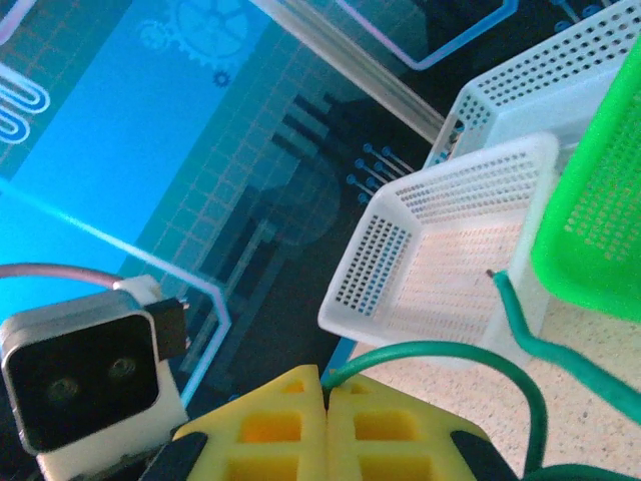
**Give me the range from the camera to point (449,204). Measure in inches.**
About 23.8 inches.

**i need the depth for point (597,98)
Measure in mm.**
About 507 millimeters from the camera.

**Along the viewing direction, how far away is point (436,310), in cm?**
Looks like 55.6 centimeters.

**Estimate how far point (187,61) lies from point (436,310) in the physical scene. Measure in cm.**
Close to 56.9 centimeters.

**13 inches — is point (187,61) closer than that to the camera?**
No

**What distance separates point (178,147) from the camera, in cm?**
I'd say 65.8 centimeters.

